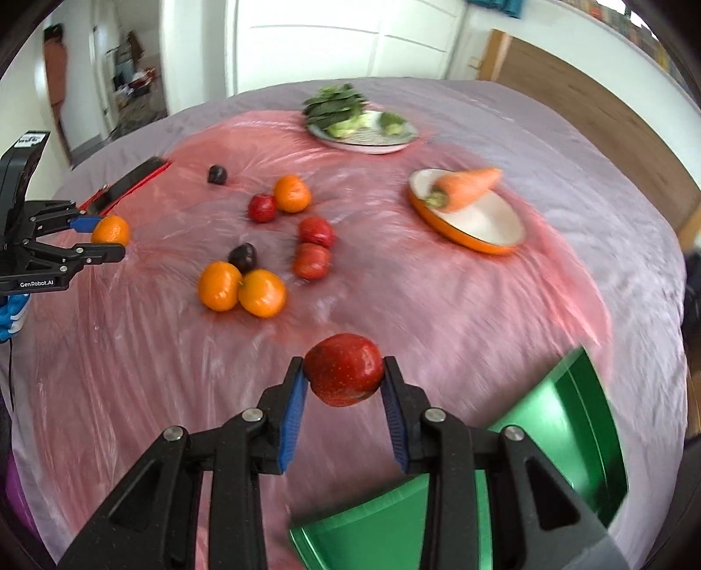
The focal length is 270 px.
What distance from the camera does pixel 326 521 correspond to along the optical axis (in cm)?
10.8

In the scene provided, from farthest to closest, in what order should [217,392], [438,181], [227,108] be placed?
[227,108]
[438,181]
[217,392]

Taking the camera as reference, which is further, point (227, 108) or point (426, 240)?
point (227, 108)

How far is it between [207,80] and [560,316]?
1686 mm

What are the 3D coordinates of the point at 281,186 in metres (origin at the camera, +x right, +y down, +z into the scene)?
(-0.065, -0.115, 0.269)

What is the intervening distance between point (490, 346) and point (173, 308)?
0.900ft

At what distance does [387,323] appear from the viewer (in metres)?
0.206

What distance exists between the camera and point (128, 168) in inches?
13.16

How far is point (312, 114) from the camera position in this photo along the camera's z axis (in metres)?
0.374

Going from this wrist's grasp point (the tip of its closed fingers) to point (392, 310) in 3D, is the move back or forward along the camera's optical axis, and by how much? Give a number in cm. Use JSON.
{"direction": "forward", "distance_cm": 8.3}

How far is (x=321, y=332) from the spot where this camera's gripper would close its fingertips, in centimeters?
7.1

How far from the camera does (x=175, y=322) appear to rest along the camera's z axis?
0.191 meters

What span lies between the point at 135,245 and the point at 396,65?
1524 mm

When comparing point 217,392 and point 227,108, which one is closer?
point 217,392

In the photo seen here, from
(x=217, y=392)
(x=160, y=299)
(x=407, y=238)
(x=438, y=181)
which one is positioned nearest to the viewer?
(x=217, y=392)

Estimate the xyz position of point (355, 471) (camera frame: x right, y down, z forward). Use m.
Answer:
(0.009, 0.115, 0.147)

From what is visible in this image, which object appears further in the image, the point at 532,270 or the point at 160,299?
the point at 532,270

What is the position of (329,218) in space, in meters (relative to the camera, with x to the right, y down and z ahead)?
(-0.013, -0.078, 0.273)

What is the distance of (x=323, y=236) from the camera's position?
0.795 ft

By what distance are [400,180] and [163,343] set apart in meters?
0.344

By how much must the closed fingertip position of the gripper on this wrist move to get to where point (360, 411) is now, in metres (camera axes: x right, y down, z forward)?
(0.011, 0.042, 0.040)

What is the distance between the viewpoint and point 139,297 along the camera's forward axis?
199 millimetres

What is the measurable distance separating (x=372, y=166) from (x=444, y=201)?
0.125 meters

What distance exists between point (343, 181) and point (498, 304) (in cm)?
22.9

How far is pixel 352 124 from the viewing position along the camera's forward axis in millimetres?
394

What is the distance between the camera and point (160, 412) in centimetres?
15.0

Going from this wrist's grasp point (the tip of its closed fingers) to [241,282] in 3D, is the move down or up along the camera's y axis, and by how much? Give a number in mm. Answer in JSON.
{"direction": "up", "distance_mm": 46}
